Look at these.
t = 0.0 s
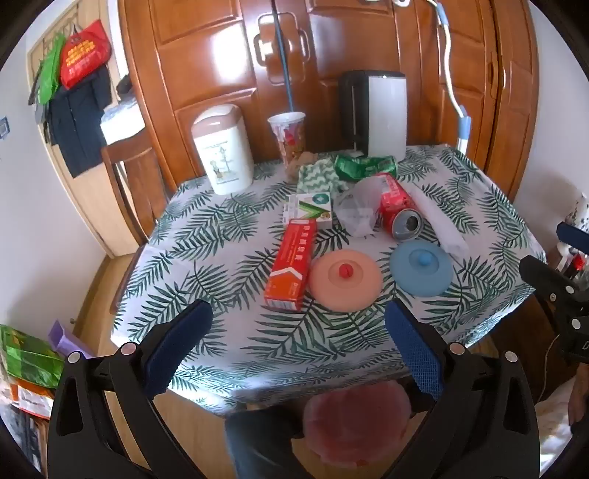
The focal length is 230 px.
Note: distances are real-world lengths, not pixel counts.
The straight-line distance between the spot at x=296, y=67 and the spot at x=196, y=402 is 0.868 metres.
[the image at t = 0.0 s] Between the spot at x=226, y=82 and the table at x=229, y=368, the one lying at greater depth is the spot at x=226, y=82.
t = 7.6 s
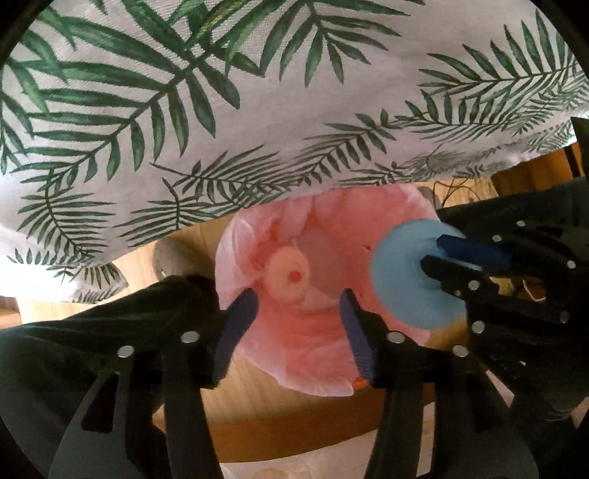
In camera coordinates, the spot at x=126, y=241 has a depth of 0.164 metres.
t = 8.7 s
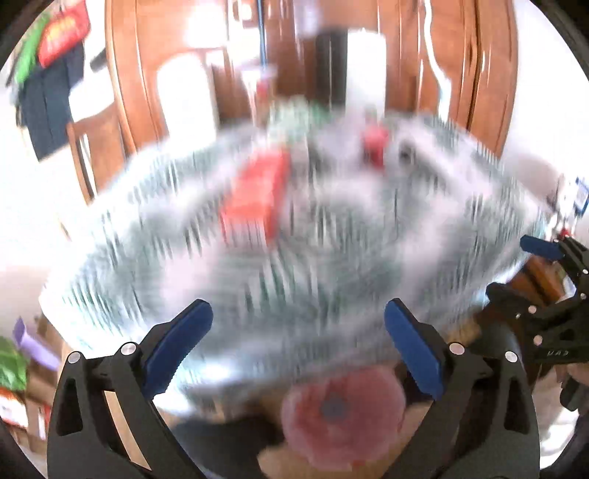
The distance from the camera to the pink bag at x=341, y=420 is 0.550 metres.
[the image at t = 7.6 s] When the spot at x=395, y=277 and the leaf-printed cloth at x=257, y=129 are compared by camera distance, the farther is the spot at x=395, y=277.
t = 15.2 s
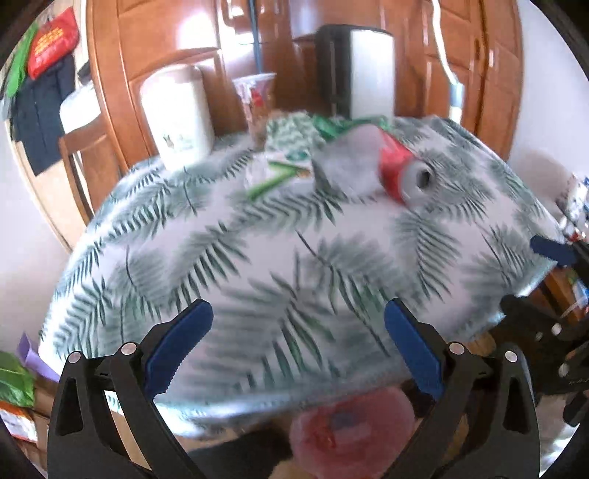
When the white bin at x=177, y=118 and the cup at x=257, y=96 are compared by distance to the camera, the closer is the white bin.
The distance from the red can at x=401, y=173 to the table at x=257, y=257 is 0.166 metres.
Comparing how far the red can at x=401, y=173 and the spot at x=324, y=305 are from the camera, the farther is the red can at x=401, y=173.
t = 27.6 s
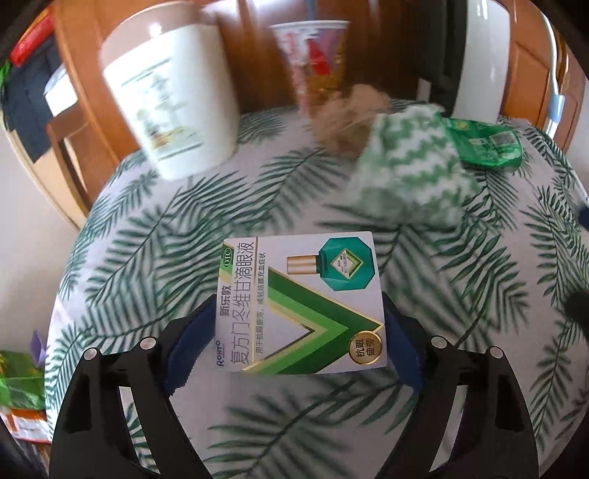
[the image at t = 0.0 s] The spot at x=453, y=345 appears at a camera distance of 0.066 metres.
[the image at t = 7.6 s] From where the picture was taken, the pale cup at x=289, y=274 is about 0.450 metres away.
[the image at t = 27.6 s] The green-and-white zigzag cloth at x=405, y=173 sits 0.120 metres from the camera.
